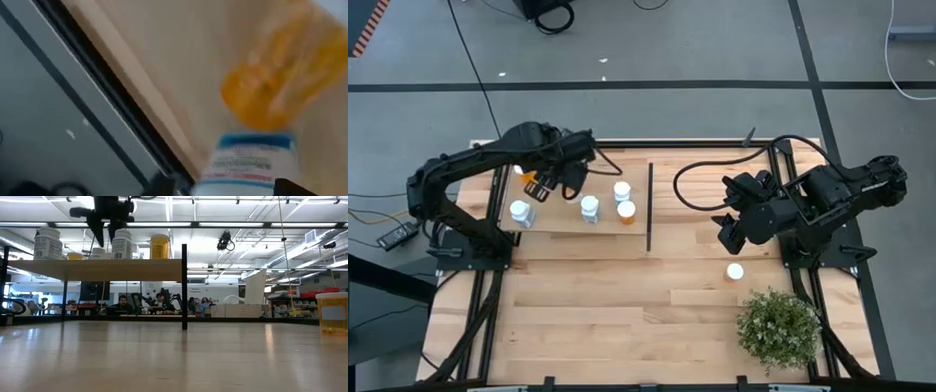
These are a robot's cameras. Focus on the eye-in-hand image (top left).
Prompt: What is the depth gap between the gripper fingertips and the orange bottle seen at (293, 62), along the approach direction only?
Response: About 2.5 centimeters

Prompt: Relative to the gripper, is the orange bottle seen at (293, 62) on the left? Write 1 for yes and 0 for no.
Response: 0

